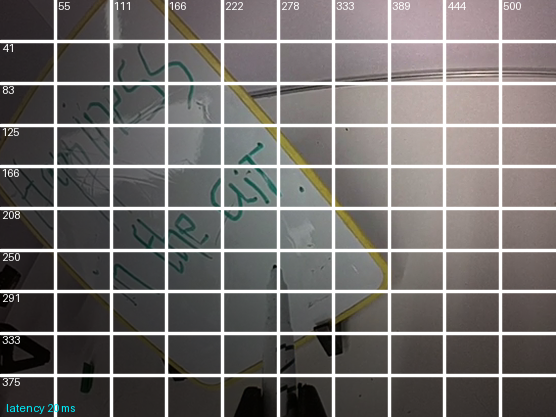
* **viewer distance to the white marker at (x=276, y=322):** 11.4 centimetres.
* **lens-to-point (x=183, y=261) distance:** 25.5 centimetres.
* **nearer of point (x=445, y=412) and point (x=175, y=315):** Point (x=445, y=412).
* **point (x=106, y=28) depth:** 19.7 centimetres.
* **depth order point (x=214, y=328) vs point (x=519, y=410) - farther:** Point (x=214, y=328).
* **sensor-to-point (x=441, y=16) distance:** 39.9 centimetres.
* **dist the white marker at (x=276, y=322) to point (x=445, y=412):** 19.7 centimetres.
